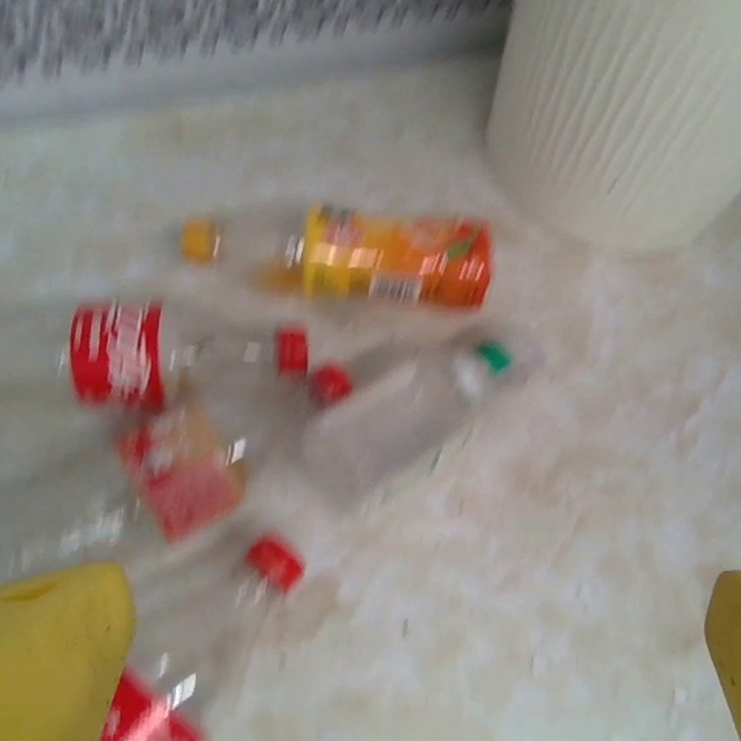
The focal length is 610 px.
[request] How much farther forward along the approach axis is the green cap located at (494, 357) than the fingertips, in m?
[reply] 0.275 m
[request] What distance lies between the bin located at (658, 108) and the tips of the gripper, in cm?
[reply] 38.2 cm
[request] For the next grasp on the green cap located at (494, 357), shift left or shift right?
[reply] Right
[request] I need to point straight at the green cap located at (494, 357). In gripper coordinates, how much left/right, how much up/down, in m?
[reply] Right by 0.046 m, down by 0.083 m
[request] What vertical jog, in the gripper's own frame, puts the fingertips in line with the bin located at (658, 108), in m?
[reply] Up by 0.056 m
